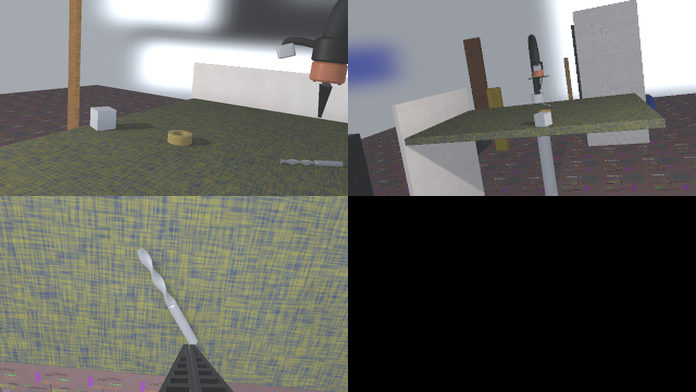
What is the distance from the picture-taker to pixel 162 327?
21.5cm

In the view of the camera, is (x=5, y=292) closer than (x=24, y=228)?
No

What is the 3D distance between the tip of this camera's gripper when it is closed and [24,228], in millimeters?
196

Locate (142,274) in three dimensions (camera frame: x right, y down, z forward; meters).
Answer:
(-0.033, -0.021, 0.196)

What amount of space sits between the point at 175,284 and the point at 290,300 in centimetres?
12.5

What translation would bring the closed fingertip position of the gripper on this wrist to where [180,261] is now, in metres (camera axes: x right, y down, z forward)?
(-0.002, -0.068, 0.073)

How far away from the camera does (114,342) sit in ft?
0.728

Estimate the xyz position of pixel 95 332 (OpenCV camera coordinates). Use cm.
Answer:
(-9.2, 4.5, 21.8)

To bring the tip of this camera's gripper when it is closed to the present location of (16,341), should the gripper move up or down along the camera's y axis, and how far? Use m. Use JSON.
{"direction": "down", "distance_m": 0.023}

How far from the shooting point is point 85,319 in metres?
0.213

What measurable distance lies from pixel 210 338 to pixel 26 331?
8.50 inches

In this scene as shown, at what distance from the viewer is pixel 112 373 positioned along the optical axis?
115.6 cm

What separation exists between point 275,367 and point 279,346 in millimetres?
31

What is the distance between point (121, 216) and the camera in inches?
7.04

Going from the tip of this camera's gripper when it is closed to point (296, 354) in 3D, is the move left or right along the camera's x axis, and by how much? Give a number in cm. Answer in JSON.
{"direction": "right", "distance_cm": 13.7}

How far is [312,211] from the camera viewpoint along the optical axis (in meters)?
0.175

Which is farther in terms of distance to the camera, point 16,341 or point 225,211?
point 16,341

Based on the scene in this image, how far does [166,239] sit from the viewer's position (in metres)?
0.185

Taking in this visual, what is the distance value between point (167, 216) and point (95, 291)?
0.357 ft

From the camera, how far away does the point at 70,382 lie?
1182 millimetres

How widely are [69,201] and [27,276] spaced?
0.093 metres

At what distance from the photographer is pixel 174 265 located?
0.632 feet

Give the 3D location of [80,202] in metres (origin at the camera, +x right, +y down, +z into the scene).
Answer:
(-0.088, -0.086, 0.176)

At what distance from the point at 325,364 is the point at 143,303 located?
0.232 metres

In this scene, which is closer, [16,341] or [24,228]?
[24,228]
